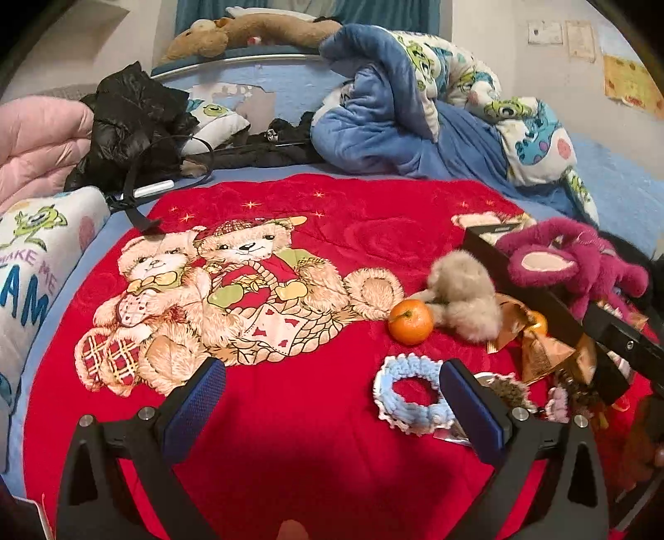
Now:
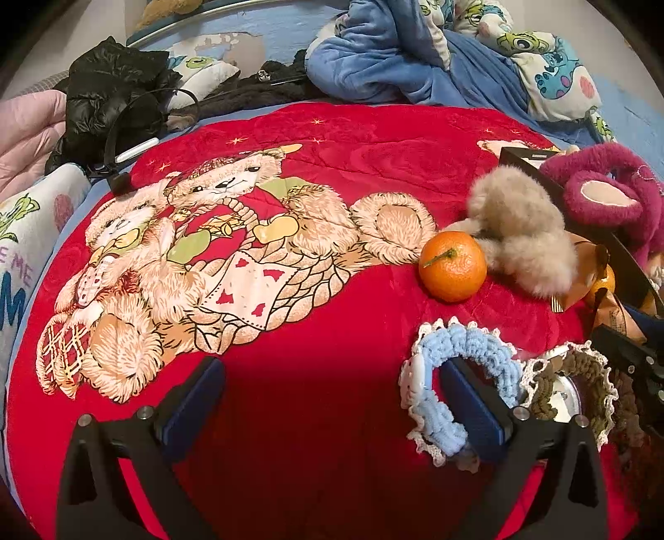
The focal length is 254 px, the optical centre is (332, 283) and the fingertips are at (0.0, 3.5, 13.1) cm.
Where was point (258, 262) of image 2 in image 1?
[280, 313]
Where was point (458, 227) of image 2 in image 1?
[419, 295]
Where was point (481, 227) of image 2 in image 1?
[435, 295]
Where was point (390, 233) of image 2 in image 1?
[371, 299]
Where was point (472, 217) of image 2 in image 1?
[430, 288]
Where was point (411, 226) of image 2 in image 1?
[386, 294]
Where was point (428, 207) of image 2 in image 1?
[400, 280]
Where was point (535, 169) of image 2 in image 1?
[487, 246]
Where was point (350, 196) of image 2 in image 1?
[343, 270]
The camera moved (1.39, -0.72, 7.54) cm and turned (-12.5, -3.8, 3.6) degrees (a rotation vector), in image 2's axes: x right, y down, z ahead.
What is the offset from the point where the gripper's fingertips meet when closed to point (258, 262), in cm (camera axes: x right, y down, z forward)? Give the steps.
Match in image 1: (280, 313)
Lens distortion: small
With the camera's turn undone = (280, 313) rotated by (12.5, 3.8, -3.6) degrees = (298, 260)
Disparity in x = 298 - 258 = 40 px
Pixels from centre = 298 - 332 = -34 px
Depth = (focal length · move right - pixels from centre · move ahead) / disparity = (254 · 1.39 - (-34) · 7.54) / 40 = (353.06 - (-256.36)) / 40 = 609.42 / 40 = 15.2 cm
Right of the camera ≈ -4.6 cm
Down from the camera ≈ -1.3 cm
Offset = (right, down, depth) - fingertips = (-4.6, -1.3, 15.2) - (0.0, 3.5, 13.1) = (-4.6, -4.8, 2.1) cm
Between the fingers? no
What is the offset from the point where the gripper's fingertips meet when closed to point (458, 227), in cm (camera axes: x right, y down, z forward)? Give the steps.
Match in image 1: (419, 295)
Lens distortion: too large to triangulate
Depth ≈ 15.2 cm
Right of the camera ≈ 8.4 cm
Down from the camera ≈ -3.8 cm
Offset = (right, down, depth) - fingertips = (8.4, -3.8, 15.2) - (0.0, 3.5, 13.1) = (8.4, -7.3, 2.1) cm
Between the fingers? no
